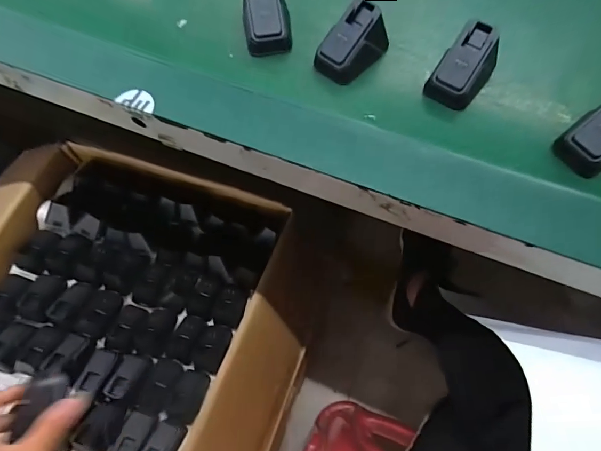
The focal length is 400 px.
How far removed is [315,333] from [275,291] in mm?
189

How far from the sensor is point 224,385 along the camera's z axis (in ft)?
1.853

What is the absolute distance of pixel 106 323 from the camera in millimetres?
592

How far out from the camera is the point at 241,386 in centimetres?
60.0

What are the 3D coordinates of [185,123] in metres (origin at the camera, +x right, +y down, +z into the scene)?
(-0.100, -0.089, 0.358)

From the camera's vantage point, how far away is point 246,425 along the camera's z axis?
2.059ft

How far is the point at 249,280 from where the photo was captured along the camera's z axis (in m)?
0.645

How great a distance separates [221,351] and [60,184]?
0.393 metres

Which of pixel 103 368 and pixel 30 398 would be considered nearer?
pixel 30 398

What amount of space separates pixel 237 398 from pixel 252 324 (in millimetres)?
112

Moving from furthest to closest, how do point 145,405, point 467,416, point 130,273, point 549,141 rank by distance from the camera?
point 130,273 > point 145,405 > point 467,416 > point 549,141

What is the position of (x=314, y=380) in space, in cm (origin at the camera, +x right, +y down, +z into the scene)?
(3.7, 37.1, 94.4)

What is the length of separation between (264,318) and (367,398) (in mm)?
495

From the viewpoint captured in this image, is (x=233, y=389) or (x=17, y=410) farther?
(x=233, y=389)

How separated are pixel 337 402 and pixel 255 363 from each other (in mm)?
388

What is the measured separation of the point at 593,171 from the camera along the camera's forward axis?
30.5 centimetres

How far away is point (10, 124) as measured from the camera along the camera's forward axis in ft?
3.178

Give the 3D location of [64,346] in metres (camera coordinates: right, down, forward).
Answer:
(-0.331, 0.171, 0.582)

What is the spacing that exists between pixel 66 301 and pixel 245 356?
27.2 cm

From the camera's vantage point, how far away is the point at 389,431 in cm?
73.7

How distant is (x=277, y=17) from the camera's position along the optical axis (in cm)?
36.9

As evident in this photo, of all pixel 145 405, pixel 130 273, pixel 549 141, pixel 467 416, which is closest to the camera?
pixel 549 141

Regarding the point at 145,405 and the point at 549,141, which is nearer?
the point at 549,141
